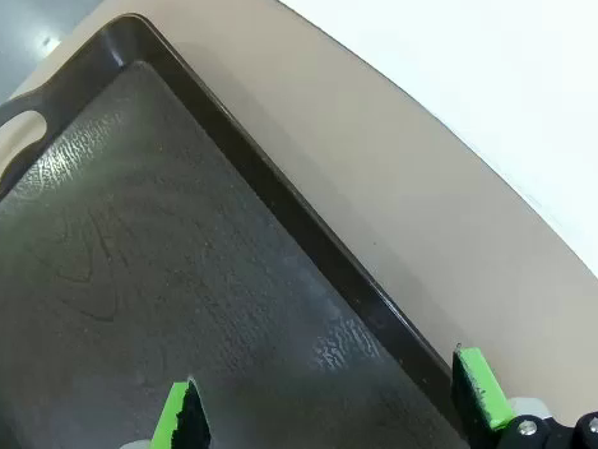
Say which is nearer to the lens: the surface at <180, 407> or the surface at <228, 125>. Tell me briefly.
Closer: the surface at <180, 407>
What distance separates the surface at <395, 248> from the camera in cm? Answer in a sentence.
It's roughly 24.3cm from the lens.
Say the depth of the surface at <491, 445>. Measure in cm. Tell me briefly.
9.2cm, roughly.
